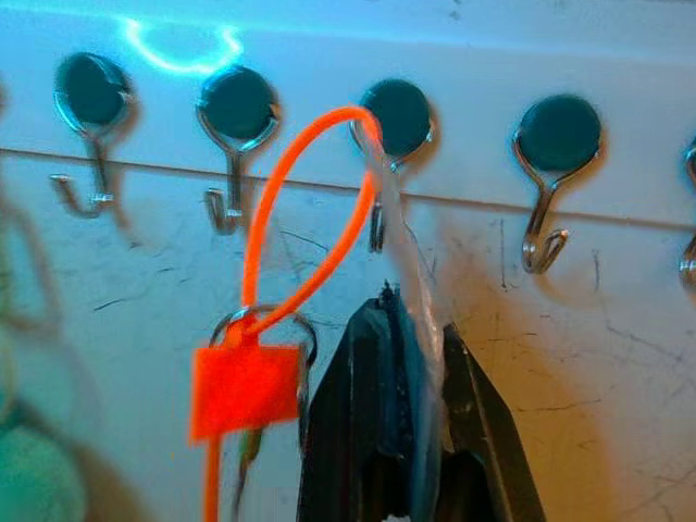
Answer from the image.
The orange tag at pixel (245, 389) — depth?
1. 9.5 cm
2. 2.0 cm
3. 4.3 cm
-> 1
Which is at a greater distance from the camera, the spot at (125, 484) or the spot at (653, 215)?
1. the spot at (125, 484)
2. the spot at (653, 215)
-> 1
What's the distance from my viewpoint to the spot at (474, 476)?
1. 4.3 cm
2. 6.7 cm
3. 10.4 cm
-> 2
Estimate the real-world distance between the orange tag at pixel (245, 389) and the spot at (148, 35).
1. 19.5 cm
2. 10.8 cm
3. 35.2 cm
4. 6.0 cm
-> 2
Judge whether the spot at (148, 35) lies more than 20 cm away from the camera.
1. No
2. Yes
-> 1
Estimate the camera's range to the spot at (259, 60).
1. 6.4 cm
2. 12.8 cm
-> 2
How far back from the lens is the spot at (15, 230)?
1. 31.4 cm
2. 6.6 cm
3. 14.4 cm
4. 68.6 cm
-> 3
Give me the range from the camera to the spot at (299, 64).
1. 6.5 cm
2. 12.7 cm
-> 2
